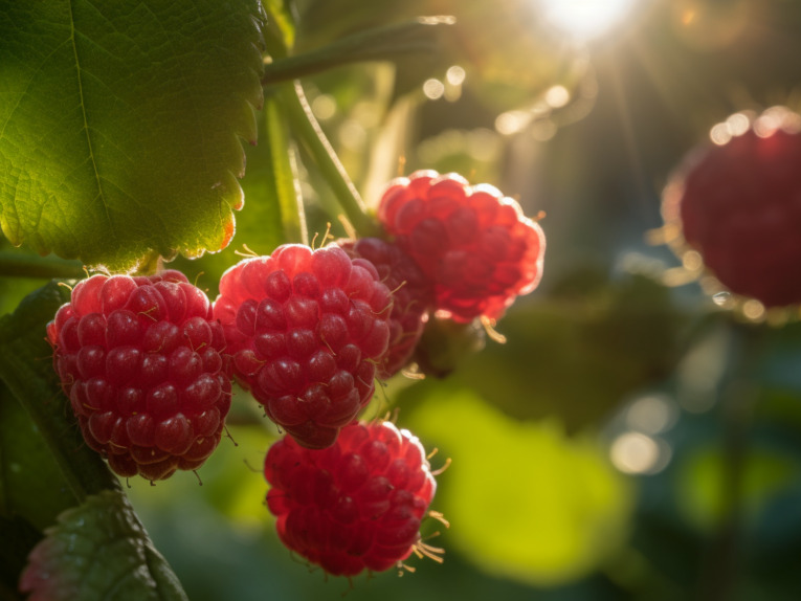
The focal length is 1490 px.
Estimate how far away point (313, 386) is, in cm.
15.6
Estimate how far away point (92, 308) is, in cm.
15.6
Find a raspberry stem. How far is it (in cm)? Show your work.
Position in the image: (361, 48)
Edge pixels: (263, 74), (453, 22)
Span in the image = sqrt((453 - 263)^2 + (74 - 22)^2) = 197 px
Real span: about 2.4 cm
Distance = focal length * real span / span in the image = 1490 * 2.4 / 197 = 18.2 cm
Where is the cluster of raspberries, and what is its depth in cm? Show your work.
Position in the image: (301, 360)
Edge pixels: (86, 437), (540, 270)
Span in the image = sqrt((540 - 86)^2 + (437 - 270)^2) = 484 px
Real span: about 5.2 cm
Distance = focal length * real span / span in the image = 1490 * 5.2 / 484 = 16.0 cm
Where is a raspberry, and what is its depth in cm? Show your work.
Position in the image: (142, 371)
Edge pixels: (107, 276), (181, 469)
Span in the image = sqrt((181 - 107)^2 + (469 - 276)^2) = 207 px
Real span: about 2.1 cm
Distance = focal length * real span / span in the image = 1490 * 2.1 / 207 = 15.1 cm
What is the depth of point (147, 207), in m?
0.153
